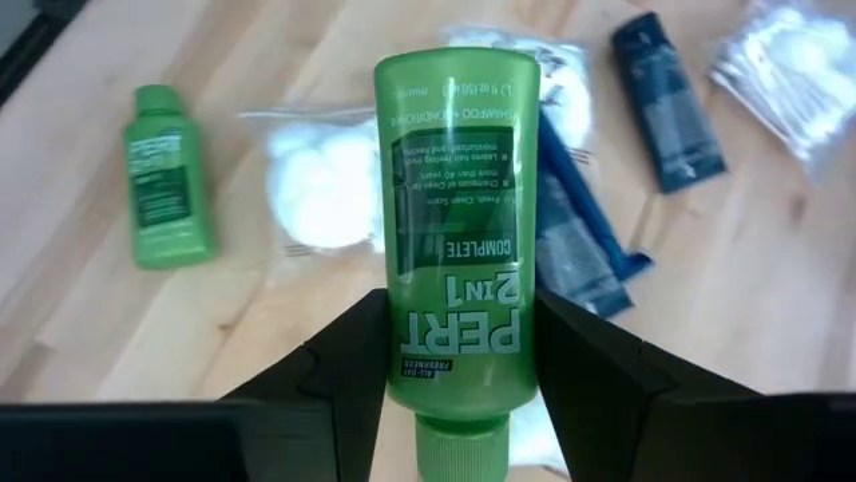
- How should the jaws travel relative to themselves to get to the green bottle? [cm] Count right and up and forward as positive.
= [-0.4, 2.7, -1.5]
